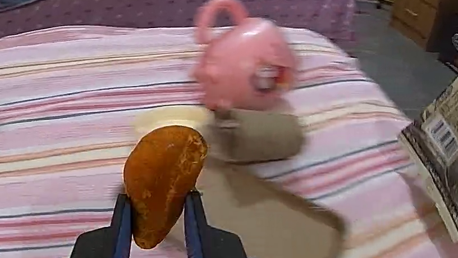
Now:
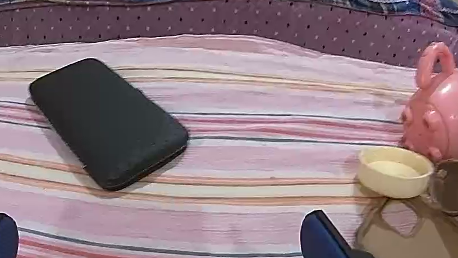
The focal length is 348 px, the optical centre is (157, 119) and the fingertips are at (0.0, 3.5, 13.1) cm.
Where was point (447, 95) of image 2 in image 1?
[233, 46]
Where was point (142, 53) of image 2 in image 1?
out of view
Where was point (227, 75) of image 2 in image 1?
[40, 65]
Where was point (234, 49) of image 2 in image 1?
[51, 41]
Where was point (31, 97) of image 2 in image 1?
out of view
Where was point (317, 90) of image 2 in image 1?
[121, 64]
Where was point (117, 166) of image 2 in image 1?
out of view
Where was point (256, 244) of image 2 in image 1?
[29, 206]
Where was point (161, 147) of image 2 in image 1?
out of view
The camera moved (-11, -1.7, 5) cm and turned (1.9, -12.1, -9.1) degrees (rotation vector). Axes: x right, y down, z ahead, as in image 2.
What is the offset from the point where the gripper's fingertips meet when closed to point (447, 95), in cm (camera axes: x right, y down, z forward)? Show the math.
Same point in image 1: (233, 46)
Lens distortion: too large to triangulate
Estimated depth ≈ 20.7 cm
Right of the camera ≈ 23.5 cm
Down from the camera ≈ -1.9 cm
From the fingertips = (right, down, depth) − fingertips = (23.5, -1.9, 20.7) − (0.0, 3.5, 13.1) = (23.5, -5.4, 7.6) cm
Between the fingers? no
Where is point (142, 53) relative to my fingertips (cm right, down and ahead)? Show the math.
Same point in image 1: out of view, so can't triangulate
Estimated depth ≈ 36.9 cm
Right of the camera = (x − centre x) × depth ÷ focal length = (142 − 157) × 36.9 ÷ 348 = -1.6 cm
Down from the camera = (y − centre y) × depth ÷ focal length = (53 − 119) × 36.9 ÷ 348 = -7.0 cm
From the fingertips = (right, down, depth) − fingertips = (-1.6, -7.0, 36.9) − (0.0, 3.5, 13.1) = (-1.6, -10.5, 23.8) cm
Between the fingers? no
